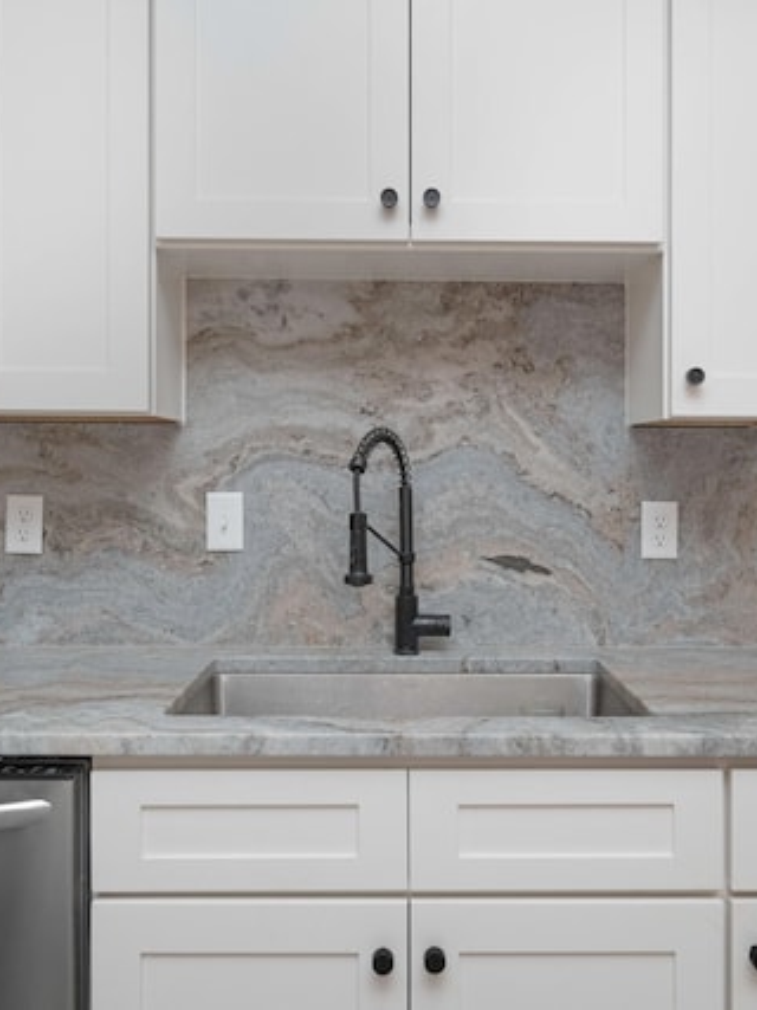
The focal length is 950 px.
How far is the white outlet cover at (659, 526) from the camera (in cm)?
196.7
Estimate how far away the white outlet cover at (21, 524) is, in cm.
195.5
